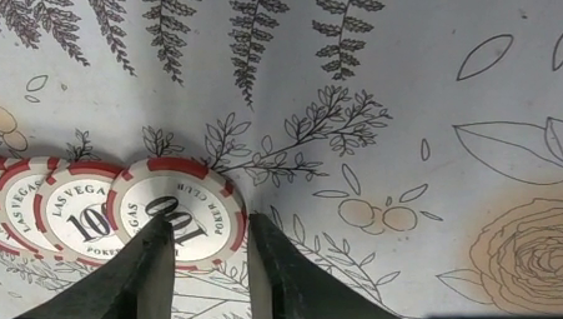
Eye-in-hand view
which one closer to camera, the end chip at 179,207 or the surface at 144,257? surface at 144,257
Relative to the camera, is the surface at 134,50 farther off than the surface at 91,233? no
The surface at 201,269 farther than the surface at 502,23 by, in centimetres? 5.8
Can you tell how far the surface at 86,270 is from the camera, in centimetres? 18.5
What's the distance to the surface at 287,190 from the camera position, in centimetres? 14.2
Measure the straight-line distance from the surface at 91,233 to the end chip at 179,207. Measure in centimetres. 3.3
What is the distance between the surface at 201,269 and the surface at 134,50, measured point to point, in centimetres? 7.1
